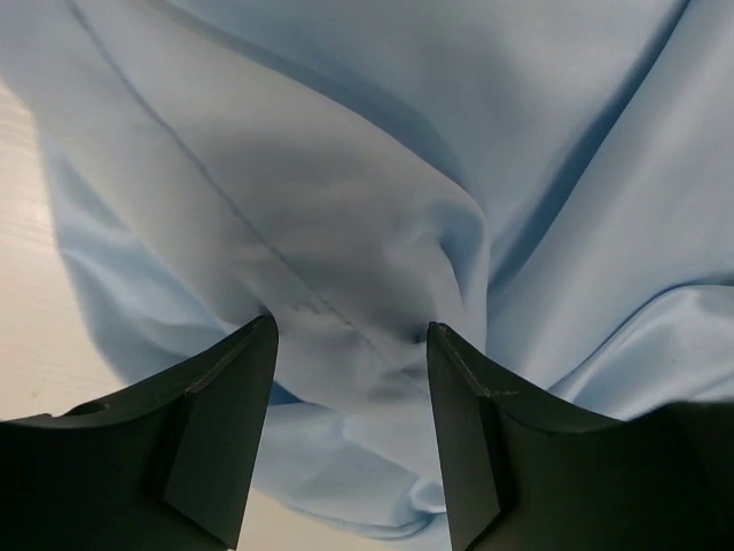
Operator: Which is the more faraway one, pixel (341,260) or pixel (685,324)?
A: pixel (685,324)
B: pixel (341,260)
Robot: A: pixel (685,324)
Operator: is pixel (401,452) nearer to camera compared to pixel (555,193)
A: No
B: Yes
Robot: A: No
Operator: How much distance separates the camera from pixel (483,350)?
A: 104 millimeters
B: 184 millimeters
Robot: B: 184 millimeters
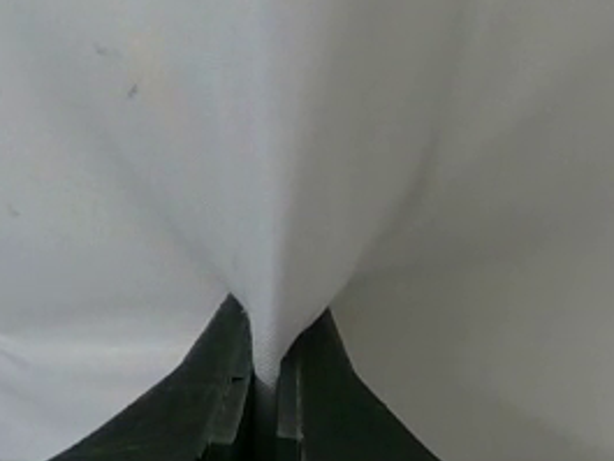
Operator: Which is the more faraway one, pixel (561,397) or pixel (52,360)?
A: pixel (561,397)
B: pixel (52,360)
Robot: A: pixel (561,397)
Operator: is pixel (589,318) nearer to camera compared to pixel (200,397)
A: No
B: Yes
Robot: A: No
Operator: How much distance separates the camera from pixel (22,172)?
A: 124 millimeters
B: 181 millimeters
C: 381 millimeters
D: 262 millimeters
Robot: B: 181 millimeters
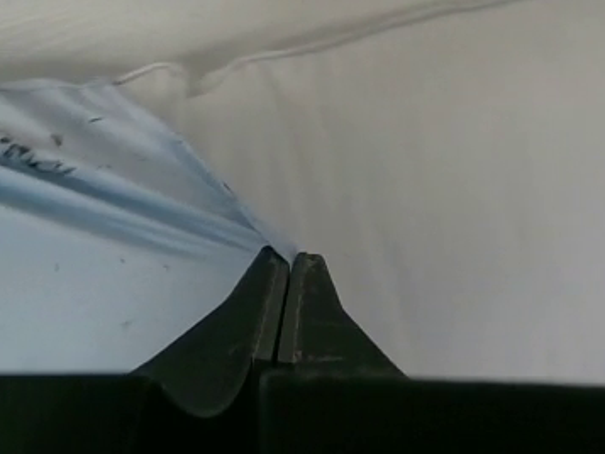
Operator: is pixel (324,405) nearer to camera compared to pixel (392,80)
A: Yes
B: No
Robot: A: Yes
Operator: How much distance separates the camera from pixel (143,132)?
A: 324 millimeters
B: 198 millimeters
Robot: A: 324 millimeters
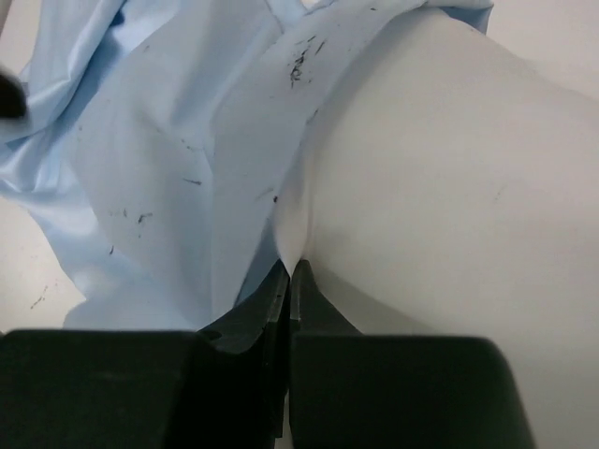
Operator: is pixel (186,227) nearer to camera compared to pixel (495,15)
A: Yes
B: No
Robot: A: Yes
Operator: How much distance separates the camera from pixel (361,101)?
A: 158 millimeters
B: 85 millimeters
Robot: A: 158 millimeters
